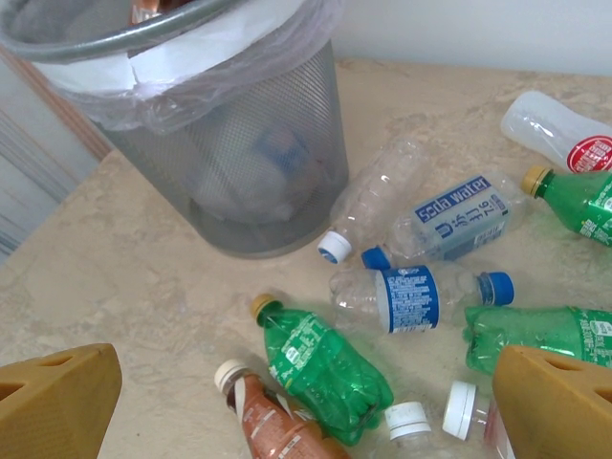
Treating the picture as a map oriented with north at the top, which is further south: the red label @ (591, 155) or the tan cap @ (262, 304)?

the tan cap

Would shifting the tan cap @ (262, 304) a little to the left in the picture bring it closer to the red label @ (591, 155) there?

no

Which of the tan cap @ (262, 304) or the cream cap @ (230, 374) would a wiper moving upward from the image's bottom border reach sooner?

the cream cap

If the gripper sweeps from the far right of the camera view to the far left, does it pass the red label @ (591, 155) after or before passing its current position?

before

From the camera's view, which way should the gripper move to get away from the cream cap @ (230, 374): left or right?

right

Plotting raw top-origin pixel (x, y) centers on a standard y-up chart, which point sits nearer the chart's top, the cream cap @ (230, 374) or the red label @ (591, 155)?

the cream cap

